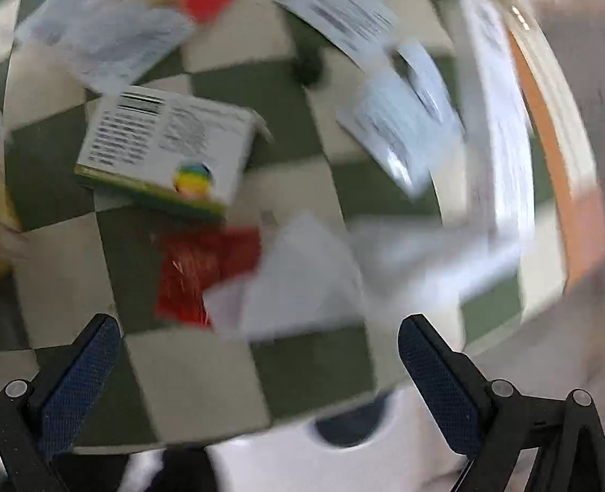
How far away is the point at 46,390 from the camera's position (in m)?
0.070

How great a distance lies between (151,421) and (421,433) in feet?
3.663

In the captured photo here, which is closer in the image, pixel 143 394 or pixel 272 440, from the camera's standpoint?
pixel 143 394

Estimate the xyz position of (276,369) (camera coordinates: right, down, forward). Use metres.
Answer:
(-0.016, 0.082, 0.212)

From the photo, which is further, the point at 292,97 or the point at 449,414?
the point at 292,97

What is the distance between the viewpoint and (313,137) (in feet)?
0.732

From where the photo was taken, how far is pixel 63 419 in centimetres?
7.2

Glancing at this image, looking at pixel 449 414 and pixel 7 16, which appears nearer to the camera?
pixel 449 414

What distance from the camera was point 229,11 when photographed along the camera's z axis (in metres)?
0.214

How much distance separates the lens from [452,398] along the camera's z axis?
0.265ft

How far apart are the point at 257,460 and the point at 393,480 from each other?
0.533 m

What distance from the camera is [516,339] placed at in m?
0.707

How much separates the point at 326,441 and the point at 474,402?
0.940 metres

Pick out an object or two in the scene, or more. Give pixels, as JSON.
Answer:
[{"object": "red wrapper", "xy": [203, 271]}]

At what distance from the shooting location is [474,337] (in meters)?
0.249

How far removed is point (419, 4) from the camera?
0.256m

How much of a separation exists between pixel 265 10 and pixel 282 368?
10.63 inches

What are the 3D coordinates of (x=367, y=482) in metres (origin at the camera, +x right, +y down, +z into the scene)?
(0.262, 0.843, 0.972)
